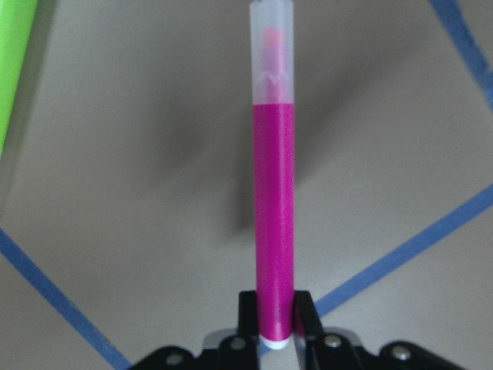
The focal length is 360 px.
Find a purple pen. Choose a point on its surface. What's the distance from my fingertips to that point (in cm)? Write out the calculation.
Where the fingertips would meet: pixel (274, 314), depth ≈ 16.0 cm
Purple pen: pixel (271, 15), depth ≈ 12.4 cm
Ahead = object depth - fingertip depth = 12.4 - 16.0 = -3.6 cm
Right of the fingertips ≈ -0.4 cm
Down from the fingertips ≈ -11.6 cm
Distance = √(ahead² + right² + down²) = √((-3.6)² + (-0.4)² + (-11.6)²) = 12.2 cm
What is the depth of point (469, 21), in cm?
16.0
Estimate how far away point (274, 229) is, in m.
0.13
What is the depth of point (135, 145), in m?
0.17
